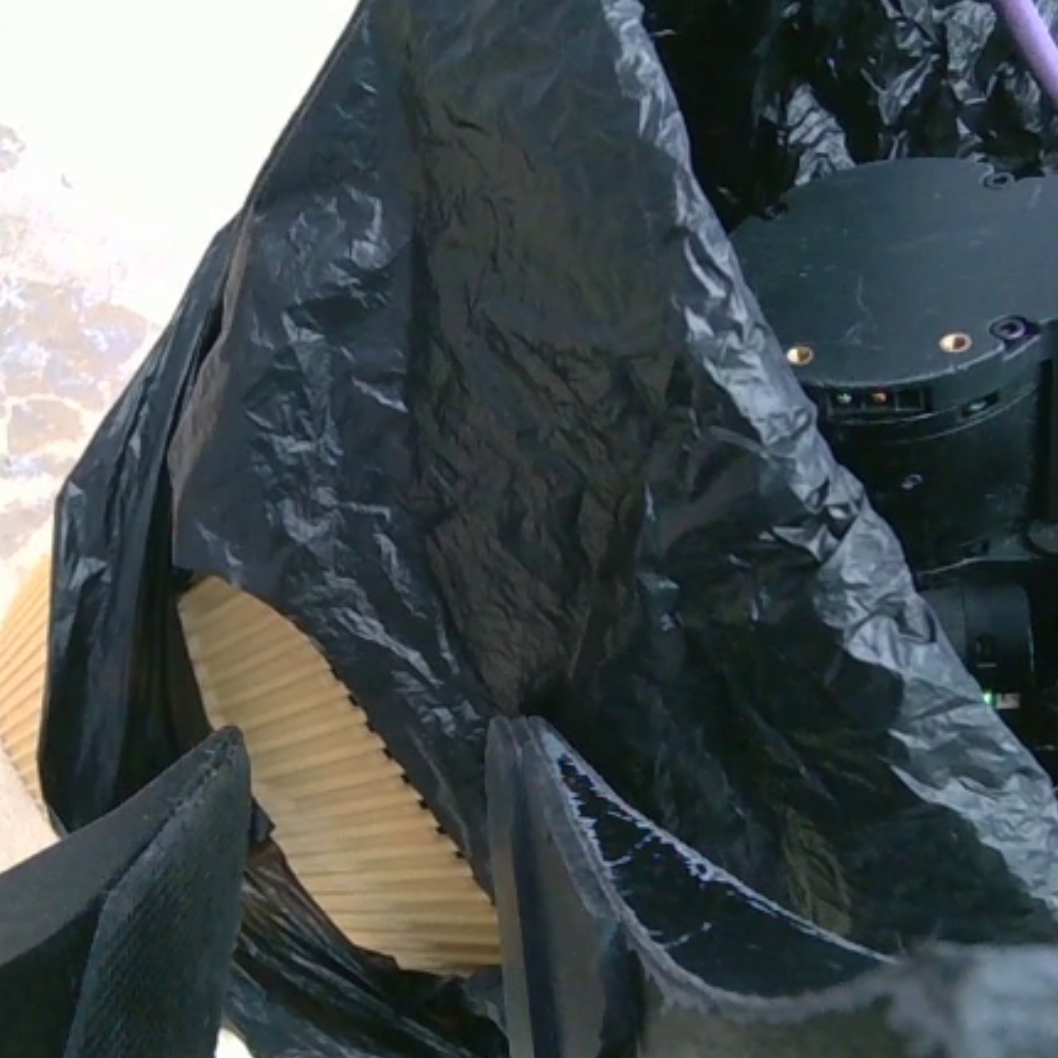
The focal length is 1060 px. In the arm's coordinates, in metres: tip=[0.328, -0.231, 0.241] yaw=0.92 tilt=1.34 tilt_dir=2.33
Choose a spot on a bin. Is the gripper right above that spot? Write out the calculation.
Bin: pixel (330, 800)
Going straight down, the gripper lands at: (385, 736)
Offset right in the picture ≈ 0.006 m (measured parallel to the ground, though from here the point appears left of the landing spot)
Offset up in the picture ≈ -0.004 m
Picture right, in the arm's axes = (cos(yaw), sin(yaw)) = (cos(0.92), sin(0.92)) = (0.606, 0.796)
Picture up, in the arm's axes = (-sin(yaw), cos(yaw)) = (-0.796, 0.606)
Move = offset right × picture right + offset up × picture up = 0.006 × (0.606, 0.796) + (-0.004) × (-0.796, 0.606) = (0.007, 0.002) m
New position = tip + move = (0.328, -0.231) + (0.007, 0.002) = (0.335, -0.229) m
Distance to move = √(0.007² + 0.002²) = 0.007 m
Lined up (within 0.02 m)? 0.007 < 0.02, so yes
